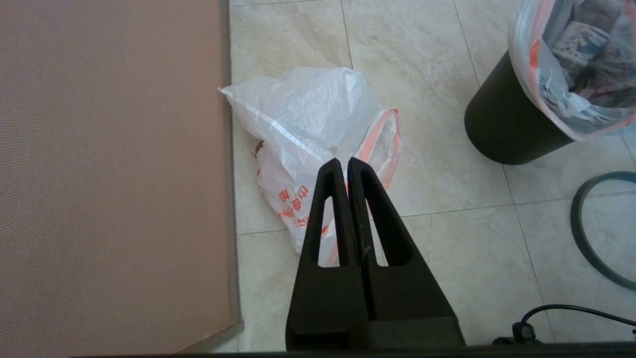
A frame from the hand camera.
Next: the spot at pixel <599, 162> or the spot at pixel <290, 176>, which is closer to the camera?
Comparing how far the spot at pixel <599, 162> and the spot at pixel <290, 176> are from the camera, the nearer is the spot at pixel <290, 176>.

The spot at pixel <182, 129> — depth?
The depth at the spot at pixel <182, 129> is 18.9 inches.

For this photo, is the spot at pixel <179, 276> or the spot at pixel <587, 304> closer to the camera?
In the comparison between the spot at pixel <179, 276> and the spot at pixel <587, 304>, the closer to the camera is the spot at pixel <179, 276>.

